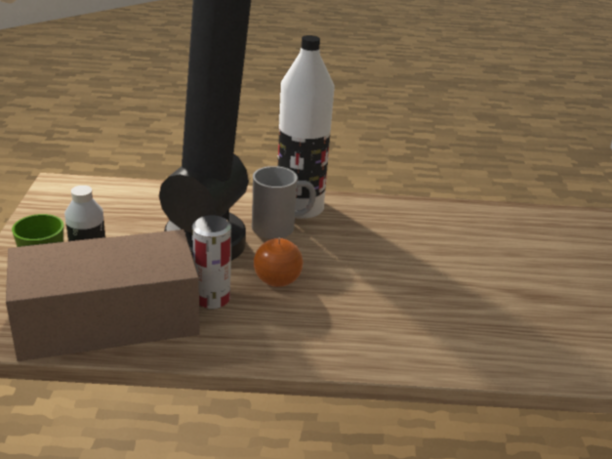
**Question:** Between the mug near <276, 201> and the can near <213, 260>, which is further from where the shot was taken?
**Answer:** the mug

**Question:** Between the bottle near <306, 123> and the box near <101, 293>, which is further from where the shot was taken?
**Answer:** the bottle

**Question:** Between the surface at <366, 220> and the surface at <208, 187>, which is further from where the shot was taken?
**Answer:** the surface at <366, 220>

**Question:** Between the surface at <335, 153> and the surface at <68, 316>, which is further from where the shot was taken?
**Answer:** the surface at <335, 153>

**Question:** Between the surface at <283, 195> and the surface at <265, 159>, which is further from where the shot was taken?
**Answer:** the surface at <265, 159>

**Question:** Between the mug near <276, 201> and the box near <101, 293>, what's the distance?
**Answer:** 0.36 m

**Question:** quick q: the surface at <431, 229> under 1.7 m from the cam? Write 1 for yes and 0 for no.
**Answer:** 1

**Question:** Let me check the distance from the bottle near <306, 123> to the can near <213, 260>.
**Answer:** 0.31 m

